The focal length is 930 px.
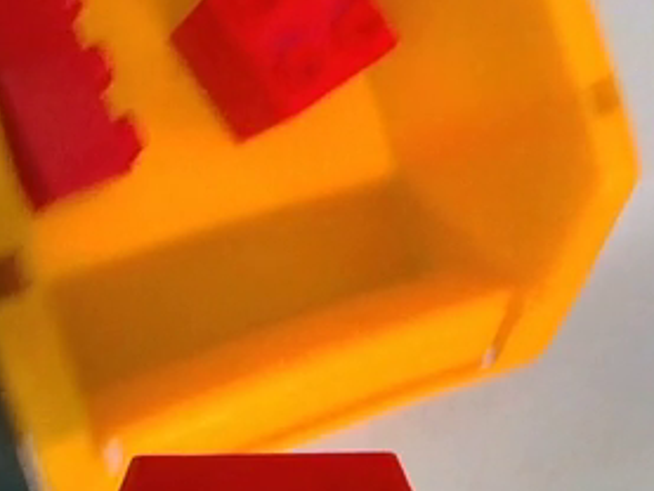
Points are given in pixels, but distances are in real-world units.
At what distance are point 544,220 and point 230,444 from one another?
0.262 feet

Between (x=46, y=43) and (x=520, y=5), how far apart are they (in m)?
0.09

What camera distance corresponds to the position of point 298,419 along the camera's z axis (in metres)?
0.20

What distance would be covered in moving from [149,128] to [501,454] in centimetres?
12.9

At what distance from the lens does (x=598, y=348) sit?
0.27 metres

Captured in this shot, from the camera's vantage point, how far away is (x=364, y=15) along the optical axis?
0.20m

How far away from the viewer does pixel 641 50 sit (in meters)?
0.28

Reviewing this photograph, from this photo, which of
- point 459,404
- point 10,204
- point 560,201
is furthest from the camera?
point 459,404

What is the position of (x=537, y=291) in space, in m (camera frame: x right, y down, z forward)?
(0.045, 0.010, 0.204)

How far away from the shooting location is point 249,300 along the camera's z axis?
9.01 inches

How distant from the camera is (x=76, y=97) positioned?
0.603 feet

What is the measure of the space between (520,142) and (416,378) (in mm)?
57

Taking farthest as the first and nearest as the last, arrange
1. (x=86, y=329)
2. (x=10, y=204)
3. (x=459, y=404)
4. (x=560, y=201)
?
(x=459, y=404) → (x=86, y=329) → (x=560, y=201) → (x=10, y=204)

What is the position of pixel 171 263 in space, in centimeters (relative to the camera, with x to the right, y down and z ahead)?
(-3.8, 0.4, 22.2)

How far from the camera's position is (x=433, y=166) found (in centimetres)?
22.8

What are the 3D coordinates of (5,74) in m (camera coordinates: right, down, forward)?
(-0.063, -0.033, 0.178)

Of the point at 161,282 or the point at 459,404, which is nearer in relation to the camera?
the point at 161,282

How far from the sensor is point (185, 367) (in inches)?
8.00

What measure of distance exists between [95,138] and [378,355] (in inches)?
2.93

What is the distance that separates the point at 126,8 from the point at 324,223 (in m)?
0.07

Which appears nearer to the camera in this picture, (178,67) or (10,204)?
(10,204)

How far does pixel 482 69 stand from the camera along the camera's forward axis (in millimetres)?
199

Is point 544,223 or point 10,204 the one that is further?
point 544,223
